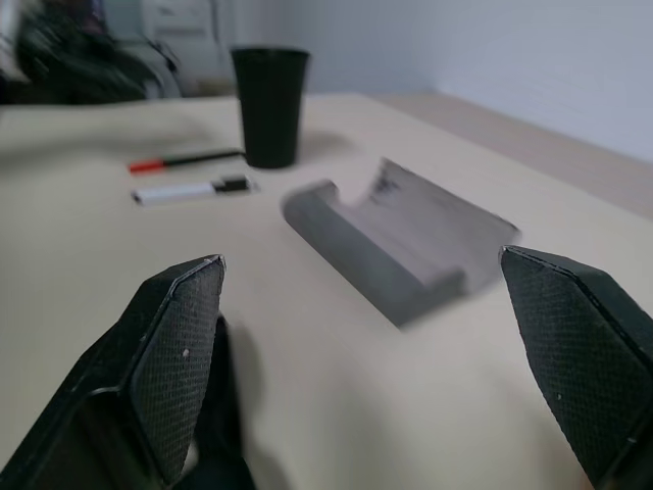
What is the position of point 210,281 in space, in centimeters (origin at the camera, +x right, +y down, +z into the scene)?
(-2.6, 0.8, 9.2)

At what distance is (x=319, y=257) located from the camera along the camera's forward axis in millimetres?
310

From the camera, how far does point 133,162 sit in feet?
1.411

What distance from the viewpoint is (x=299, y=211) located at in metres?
0.320

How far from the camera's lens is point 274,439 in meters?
0.182

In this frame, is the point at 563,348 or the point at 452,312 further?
the point at 452,312

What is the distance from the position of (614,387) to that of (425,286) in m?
0.183

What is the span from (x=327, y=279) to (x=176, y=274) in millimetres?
214

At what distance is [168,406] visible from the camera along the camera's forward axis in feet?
0.219

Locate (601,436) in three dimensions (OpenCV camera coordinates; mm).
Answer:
(45, 31, 65)

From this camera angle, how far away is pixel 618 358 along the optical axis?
61mm

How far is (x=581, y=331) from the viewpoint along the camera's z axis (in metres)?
0.070

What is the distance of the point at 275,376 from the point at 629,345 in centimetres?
17.6

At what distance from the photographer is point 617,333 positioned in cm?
6.2

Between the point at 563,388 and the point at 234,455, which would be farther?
the point at 234,455

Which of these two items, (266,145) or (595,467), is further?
(266,145)

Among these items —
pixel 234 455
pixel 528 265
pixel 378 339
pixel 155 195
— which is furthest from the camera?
pixel 155 195

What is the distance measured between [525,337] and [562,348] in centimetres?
1.4

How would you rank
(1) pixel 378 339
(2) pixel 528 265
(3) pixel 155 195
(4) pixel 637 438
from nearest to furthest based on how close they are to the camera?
(4) pixel 637 438 < (2) pixel 528 265 < (1) pixel 378 339 < (3) pixel 155 195

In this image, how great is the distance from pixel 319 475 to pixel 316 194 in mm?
209

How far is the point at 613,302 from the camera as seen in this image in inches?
2.60

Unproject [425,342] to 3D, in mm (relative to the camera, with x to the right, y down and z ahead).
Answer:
(62, 59, 240)

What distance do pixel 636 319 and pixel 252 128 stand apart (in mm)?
381
